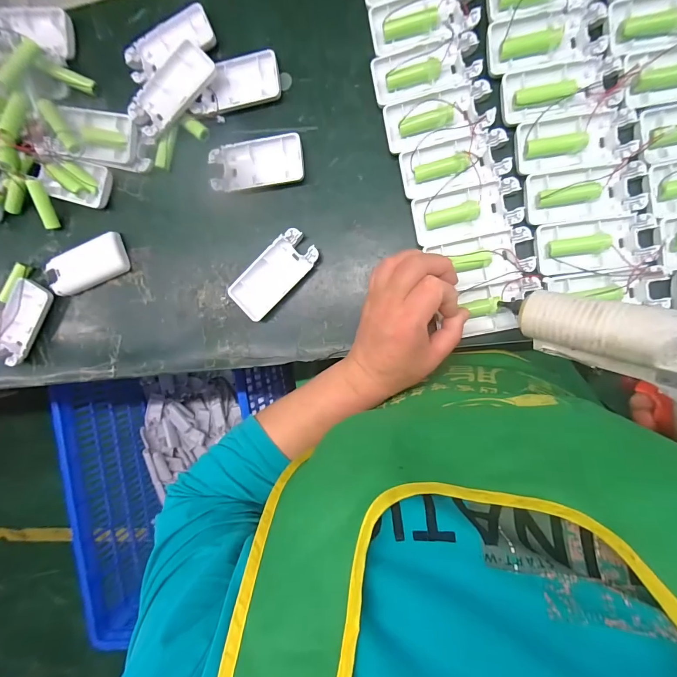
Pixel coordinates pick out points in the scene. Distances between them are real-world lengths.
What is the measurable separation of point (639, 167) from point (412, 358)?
25.4 cm

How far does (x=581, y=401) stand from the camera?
9.62 inches

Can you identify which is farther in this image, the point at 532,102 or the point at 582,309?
the point at 532,102

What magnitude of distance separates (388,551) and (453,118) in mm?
348

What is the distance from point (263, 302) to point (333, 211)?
11.4 centimetres

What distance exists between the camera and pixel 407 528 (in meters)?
0.19

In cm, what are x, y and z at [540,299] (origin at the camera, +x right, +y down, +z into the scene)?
(15.7, -3.0, 27.0)

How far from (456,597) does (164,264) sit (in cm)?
37.7

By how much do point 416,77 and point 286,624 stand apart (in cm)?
42.1

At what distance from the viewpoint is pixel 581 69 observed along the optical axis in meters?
0.31

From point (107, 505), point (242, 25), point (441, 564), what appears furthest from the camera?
point (107, 505)

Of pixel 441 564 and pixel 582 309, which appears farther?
pixel 582 309

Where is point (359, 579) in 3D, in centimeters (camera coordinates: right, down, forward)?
(1.0, 12.0, 17.4)

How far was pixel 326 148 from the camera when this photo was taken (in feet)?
1.13

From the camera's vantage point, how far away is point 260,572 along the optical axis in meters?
0.20

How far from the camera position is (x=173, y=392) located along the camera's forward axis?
104.0 centimetres

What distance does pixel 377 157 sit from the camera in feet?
1.10

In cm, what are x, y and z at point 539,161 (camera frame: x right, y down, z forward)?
(18.1, -15.9, 31.4)

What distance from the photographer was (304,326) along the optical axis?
1.173 feet

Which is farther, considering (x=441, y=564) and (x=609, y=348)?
(x=609, y=348)

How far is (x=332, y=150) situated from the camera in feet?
1.13

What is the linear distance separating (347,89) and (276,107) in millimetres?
72

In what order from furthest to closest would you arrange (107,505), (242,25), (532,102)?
(107,505), (242,25), (532,102)
